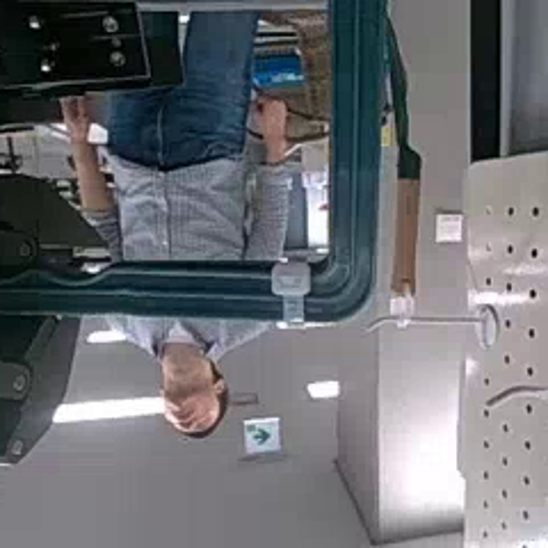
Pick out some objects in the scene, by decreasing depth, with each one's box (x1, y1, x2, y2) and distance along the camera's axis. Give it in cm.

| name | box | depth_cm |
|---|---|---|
| green exit sign | [244, 418, 283, 457] | 316.3 |
| white pegboard hook | [365, 295, 500, 349] | 40.7 |
| tool with wooden handle | [388, 23, 422, 299] | 37.4 |

